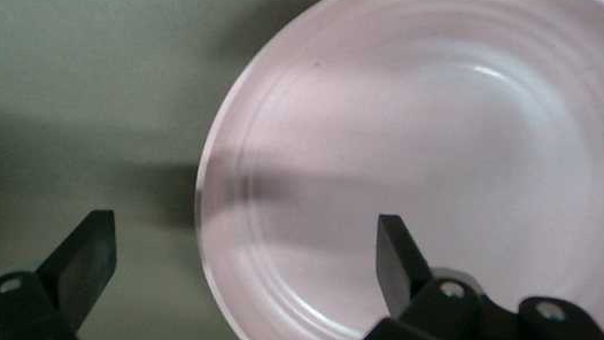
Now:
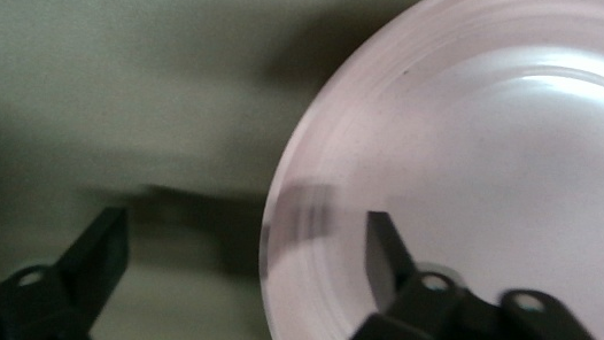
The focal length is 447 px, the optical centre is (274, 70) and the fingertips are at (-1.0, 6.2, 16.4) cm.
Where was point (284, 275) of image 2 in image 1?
[220, 234]
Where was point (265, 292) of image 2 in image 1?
[203, 247]
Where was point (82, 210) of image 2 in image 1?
[56, 188]
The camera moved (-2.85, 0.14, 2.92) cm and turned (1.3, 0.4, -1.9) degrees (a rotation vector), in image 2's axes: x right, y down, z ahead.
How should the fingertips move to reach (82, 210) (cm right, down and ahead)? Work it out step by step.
Match in image 1: (56, 188)
Lens distortion: small
Corrected for the turn = (56, 188) rotated by (-1.3, -0.4, 1.9) degrees = (47, 192)
Disparity in x = 47 - 82 = -35 px
Pixels from centre = 47 - 274 = -227 px
Depth = (focal length × move right - pixels from centre × move ahead) / disparity = (447 × (-2.85) - (-227) × 2.92) / (-35) = (-1273.95 - (-662.84)) / (-35) = -611.11 / (-35) = 17.5 cm
Right of the camera = (x - centre x) × depth / focal length = (82 - 274) × 17.5 / 447 = -7.5 cm
Down from the camera = (y - centre y) × depth / focal length = (210 - 70) × 17.5 / 447 = 5.5 cm
From the fingertips = (right, down, depth) - fingertips = (-7.5, 5.5, 17.5) - (-1.0, 6.2, 16.4) = (-6.5, -0.7, 1.1) cm
Would the fingertips close on that exact spot? no
